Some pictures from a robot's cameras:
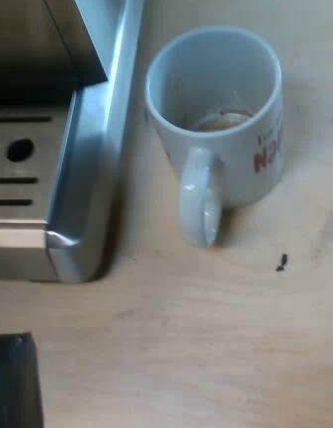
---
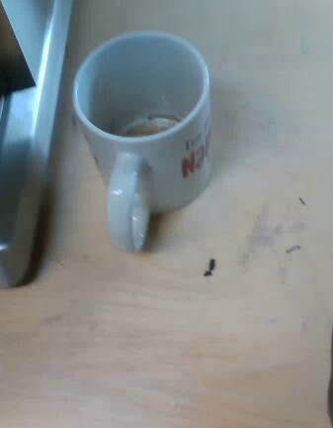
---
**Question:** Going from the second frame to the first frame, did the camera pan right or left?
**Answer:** left

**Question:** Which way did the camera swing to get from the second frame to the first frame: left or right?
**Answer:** left

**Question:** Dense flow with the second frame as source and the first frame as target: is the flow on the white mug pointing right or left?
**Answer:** right

